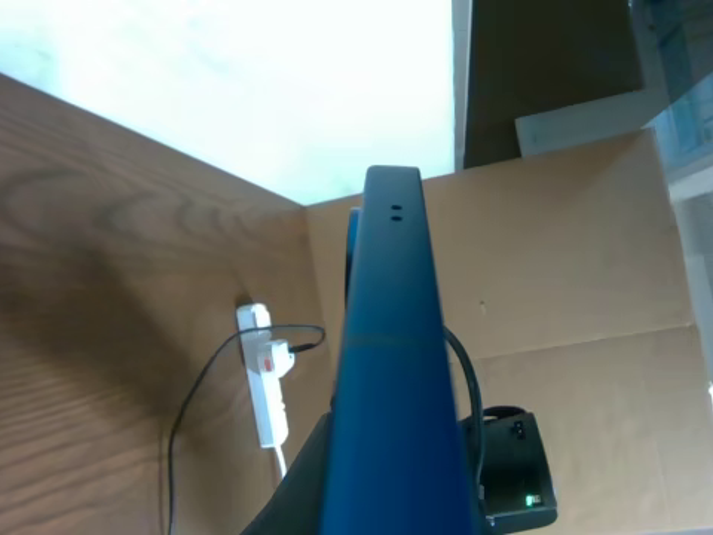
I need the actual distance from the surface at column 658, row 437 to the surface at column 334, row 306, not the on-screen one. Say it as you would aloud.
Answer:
Twenty-nine inches
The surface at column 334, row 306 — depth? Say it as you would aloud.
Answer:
Forty-four inches
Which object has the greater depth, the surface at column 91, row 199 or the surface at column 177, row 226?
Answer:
The surface at column 177, row 226
